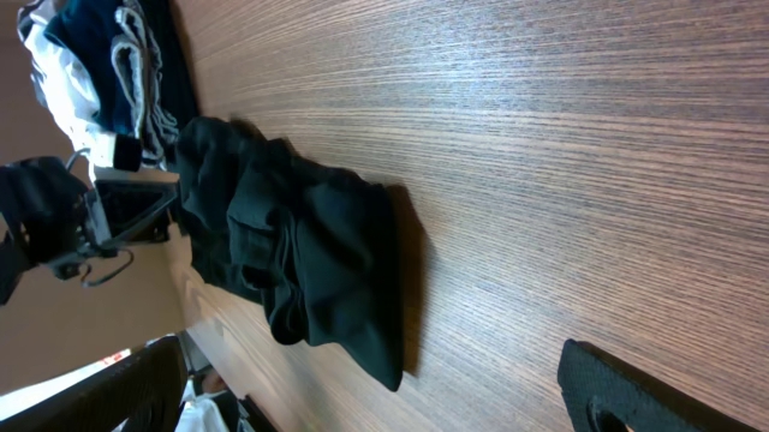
Query: Am I to the right of the dark fabric near [290, 222], meaning I should slide left?
Result: yes
Query: How much more forward travel do the fingers need to be level with the dark fabric near [290, 222]?
Result: approximately 169 mm
